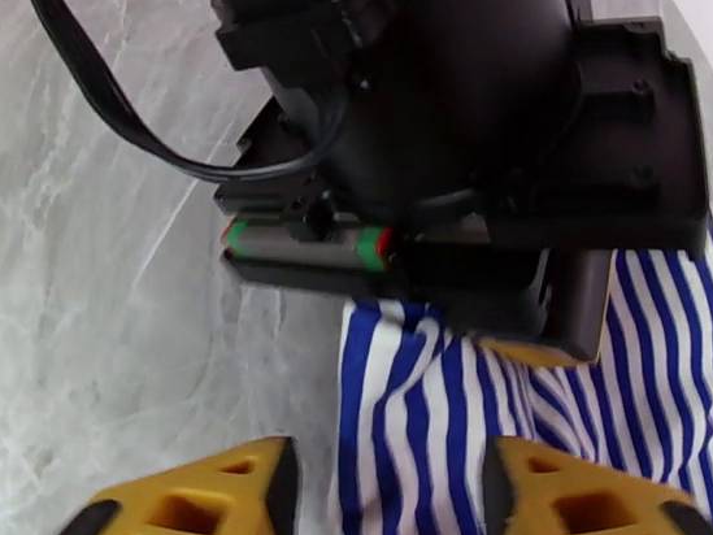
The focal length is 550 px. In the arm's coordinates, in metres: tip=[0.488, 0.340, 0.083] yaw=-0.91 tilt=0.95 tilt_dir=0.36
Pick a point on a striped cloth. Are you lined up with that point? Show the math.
Striped cloth: at (656, 412)
Spot straight below the gripper: (307, 441)
Error right in the image ≈ 0.139 m
Error up in the image ≈ 0.000 m
Image right, in the arm's axes = (cos(yaw), sin(yaw)) = (cos(-0.91), sin(-0.91)) = (0.614, -0.790)
Image up, in the arm's axes = (-sin(yaw), cos(yaw)) = (0.790, 0.614)
Move = error right × image right + error up × image up = 0.139 × (0.614, -0.790) + 0.000 × (0.790, 0.614) = (0.085, -0.110) m
Target = tip + move = (0.488, 0.340) + (0.085, -0.110) = (0.573, 0.230) m
Length of the move = √(0.085² + (-0.110)²) = 0.139 m
Lined up (within 0.02 m)? 0.139 ≥ 0.02, so no
